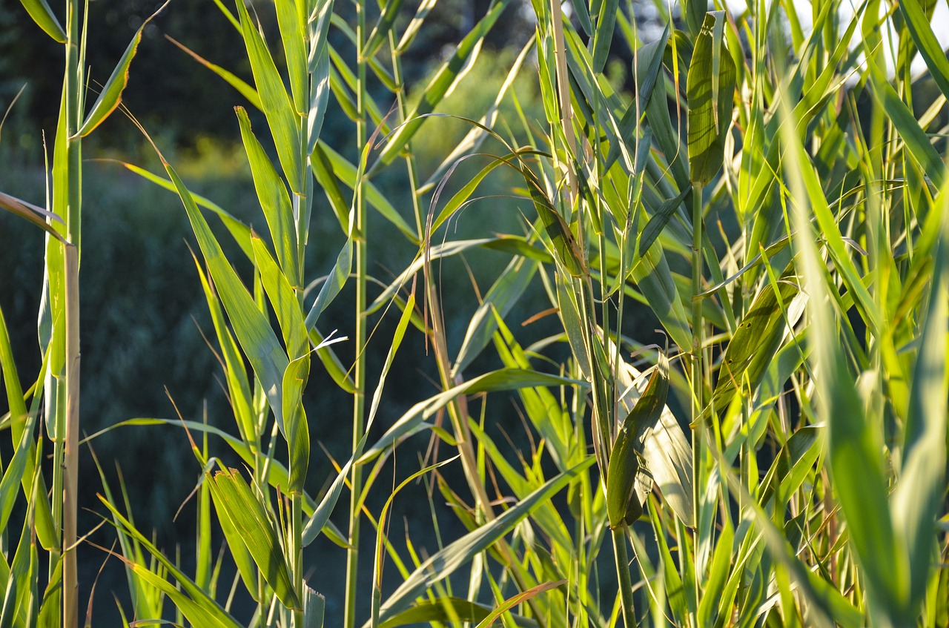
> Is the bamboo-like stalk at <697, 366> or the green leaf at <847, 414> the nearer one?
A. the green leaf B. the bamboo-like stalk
A.
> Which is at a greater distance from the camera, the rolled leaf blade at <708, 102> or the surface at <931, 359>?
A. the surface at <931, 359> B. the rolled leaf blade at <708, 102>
B.
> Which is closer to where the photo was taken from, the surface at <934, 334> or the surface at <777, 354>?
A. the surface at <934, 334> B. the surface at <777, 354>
A.
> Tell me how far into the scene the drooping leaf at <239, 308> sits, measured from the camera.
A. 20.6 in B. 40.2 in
B.
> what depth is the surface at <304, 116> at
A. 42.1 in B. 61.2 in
A.
